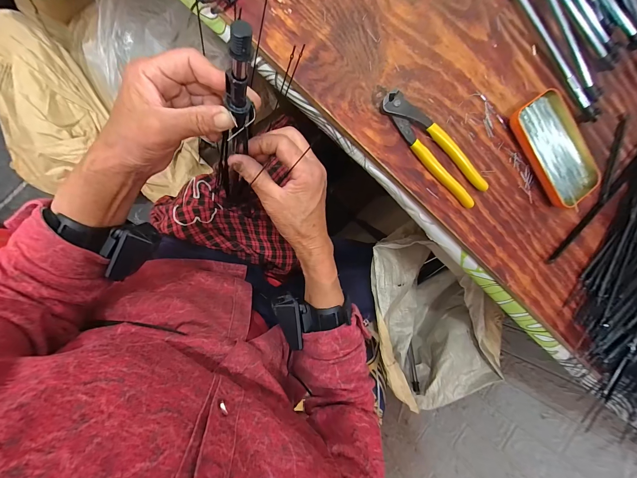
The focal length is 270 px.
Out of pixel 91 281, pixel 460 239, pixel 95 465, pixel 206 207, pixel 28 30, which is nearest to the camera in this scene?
pixel 95 465

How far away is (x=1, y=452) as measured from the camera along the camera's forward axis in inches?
4.82

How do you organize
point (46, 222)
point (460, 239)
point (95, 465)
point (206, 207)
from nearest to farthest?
point (95, 465) < point (46, 222) < point (460, 239) < point (206, 207)

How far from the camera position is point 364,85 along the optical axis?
12.32 inches

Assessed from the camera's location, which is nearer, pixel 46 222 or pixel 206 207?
pixel 46 222

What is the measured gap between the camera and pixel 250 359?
0.988 feet

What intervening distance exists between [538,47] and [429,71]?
155 mm

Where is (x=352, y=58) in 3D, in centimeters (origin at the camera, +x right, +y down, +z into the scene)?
(3.8, -20.6, 30.9)

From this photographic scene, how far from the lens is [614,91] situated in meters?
0.373

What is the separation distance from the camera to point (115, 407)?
0.165 metres

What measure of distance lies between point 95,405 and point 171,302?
0.183 meters

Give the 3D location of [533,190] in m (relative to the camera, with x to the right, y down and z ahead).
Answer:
(0.283, -0.063, 0.356)

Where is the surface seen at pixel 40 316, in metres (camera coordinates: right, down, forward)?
(-0.254, 0.071, 0.248)

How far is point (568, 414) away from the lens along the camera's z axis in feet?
1.964

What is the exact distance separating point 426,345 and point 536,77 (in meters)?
0.583

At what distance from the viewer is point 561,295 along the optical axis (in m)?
0.370

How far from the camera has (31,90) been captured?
63.2 cm

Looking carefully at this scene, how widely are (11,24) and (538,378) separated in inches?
60.25

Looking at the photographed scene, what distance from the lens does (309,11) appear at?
298mm

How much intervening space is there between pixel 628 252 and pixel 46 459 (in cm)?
59.2

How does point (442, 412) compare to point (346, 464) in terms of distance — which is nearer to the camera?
point (346, 464)

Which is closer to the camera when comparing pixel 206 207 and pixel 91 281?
pixel 91 281

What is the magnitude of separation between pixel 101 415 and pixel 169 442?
1.70 inches
